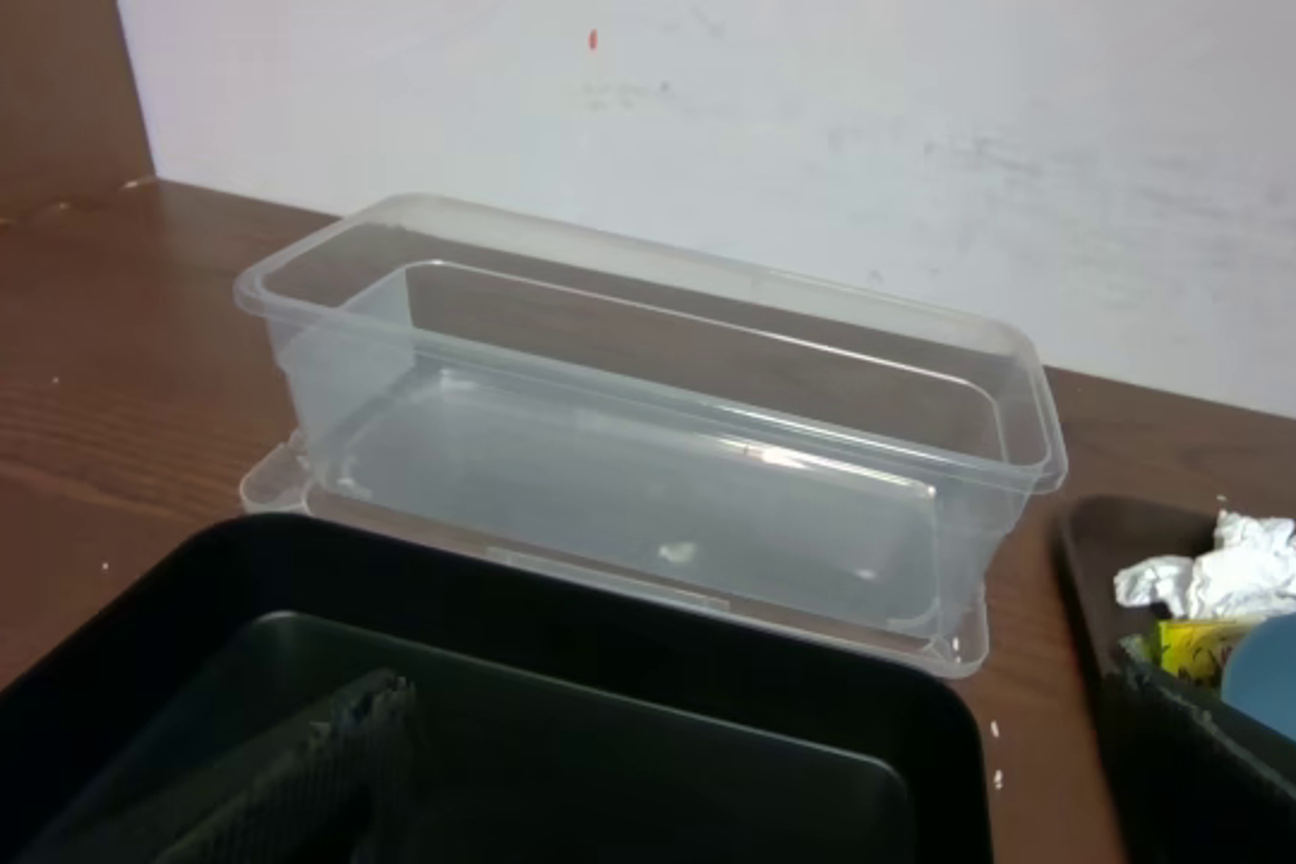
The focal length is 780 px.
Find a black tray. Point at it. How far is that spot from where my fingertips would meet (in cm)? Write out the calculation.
Where the fingertips would meet: at (748, 709), depth ≈ 9.5 cm
Black tray: at (668, 735), depth ≈ 27.7 cm
Ahead = object depth - fingertip depth = 27.7 - 9.5 = 18.2 cm
Right of the fingertips ≈ -3.0 cm
Down from the fingertips ≈ 7.4 cm
Straight-line distance = √(ahead² + right² + down²) = √(18.2² + (-3.0)² + 7.4²) = 19.9 cm
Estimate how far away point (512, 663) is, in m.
0.29
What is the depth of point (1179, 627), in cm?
33.5
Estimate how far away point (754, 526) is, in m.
0.32
